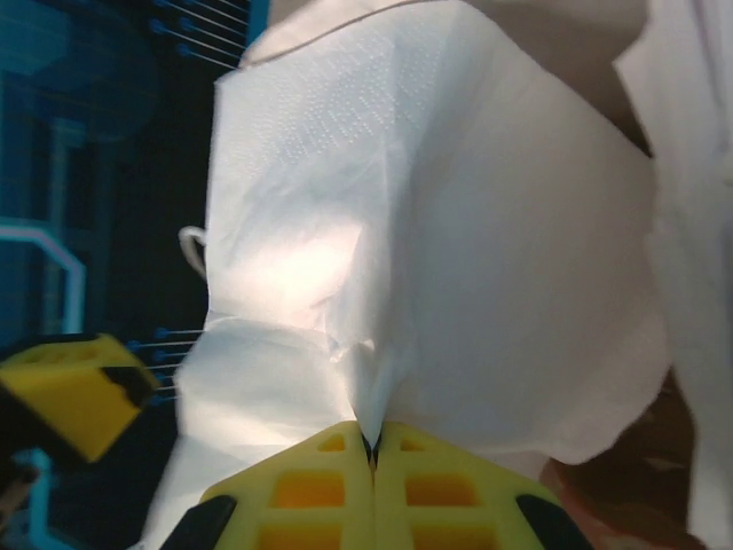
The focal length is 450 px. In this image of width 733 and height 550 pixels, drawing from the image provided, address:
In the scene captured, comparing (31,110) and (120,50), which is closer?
(31,110)

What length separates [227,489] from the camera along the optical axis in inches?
2.57

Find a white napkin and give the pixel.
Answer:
[457, 229]

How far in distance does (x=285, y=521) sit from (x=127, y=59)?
72.1 centimetres

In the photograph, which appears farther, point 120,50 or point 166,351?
point 166,351

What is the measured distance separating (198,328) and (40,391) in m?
0.58

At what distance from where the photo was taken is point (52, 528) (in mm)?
637

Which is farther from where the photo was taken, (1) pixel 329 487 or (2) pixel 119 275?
(2) pixel 119 275

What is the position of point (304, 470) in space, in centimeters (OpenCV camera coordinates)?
(-1.0, 3.0, 7.1)

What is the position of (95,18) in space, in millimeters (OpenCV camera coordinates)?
(-356, -341, 580)

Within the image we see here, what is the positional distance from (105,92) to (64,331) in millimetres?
332

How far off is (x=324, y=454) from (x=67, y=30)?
703 millimetres

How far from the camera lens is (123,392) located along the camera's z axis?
183mm

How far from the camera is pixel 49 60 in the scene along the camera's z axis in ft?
1.82

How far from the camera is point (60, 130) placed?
0.57 m

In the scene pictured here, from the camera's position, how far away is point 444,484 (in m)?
0.07

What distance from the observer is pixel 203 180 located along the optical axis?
2.320ft

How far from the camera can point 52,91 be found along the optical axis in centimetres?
56.1
